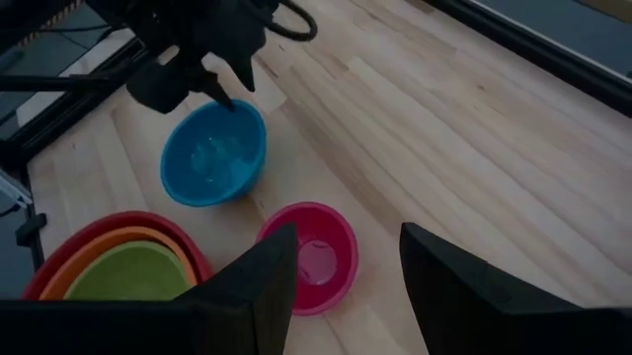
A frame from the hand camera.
### Approach-axis distance from fingertips to the lime green bowl near <136, 272>, please. Report lengths in inches. A rough figure will do.
Close to 8 in.

### Which way should you move, and how far in each direction, so you point directly at the orange bowl near <125, 235> in inches? A rough figure will do.
Needs 9 in left and 5 in down to point at the orange bowl near <125, 235>.

### For alignment with the blue bowl near <213, 153>, would you move the gripper left or right?
Pretty sure it's left.

